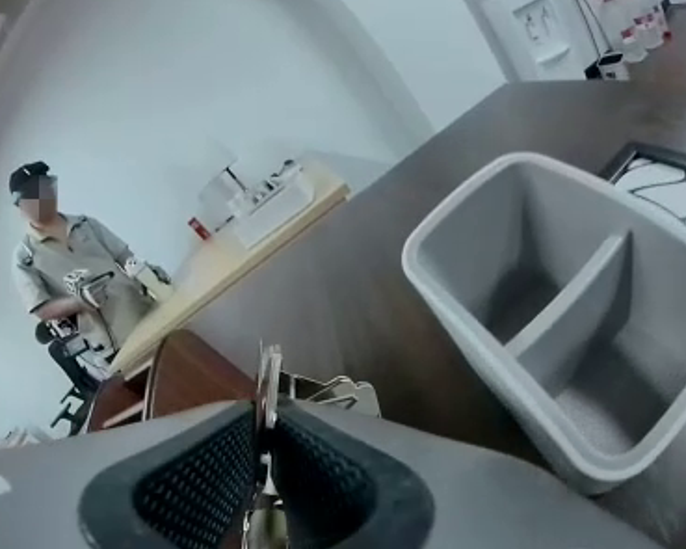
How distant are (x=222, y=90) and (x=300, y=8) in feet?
1.936

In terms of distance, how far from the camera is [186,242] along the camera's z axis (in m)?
1.503

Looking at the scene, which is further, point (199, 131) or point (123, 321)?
point (199, 131)

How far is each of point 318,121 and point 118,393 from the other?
4.974ft

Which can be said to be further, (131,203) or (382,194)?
(131,203)

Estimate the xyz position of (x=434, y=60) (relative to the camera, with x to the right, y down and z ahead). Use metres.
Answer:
(0.474, -0.976, 1.145)

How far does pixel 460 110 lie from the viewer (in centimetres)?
128.0

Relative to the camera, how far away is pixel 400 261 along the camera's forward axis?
295mm

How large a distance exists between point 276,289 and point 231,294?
0.148 m

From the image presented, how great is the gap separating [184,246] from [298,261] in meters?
1.393

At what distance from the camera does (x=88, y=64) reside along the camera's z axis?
89.0 centimetres

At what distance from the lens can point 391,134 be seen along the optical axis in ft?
4.908

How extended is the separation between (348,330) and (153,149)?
1.582m

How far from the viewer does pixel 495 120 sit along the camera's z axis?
14.68 inches

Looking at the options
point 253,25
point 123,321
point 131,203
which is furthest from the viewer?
point 131,203

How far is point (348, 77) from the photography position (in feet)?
4.285

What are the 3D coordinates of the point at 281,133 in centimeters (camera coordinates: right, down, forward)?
(-29.8, -75.1, 136.4)

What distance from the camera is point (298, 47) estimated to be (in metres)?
1.182

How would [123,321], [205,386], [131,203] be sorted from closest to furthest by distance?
[205,386]
[123,321]
[131,203]

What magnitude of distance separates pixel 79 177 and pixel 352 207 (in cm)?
176.7

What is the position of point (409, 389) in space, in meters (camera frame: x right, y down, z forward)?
(0.048, 0.079, 0.192)

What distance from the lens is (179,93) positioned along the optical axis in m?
1.133

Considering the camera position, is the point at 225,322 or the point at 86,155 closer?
the point at 225,322
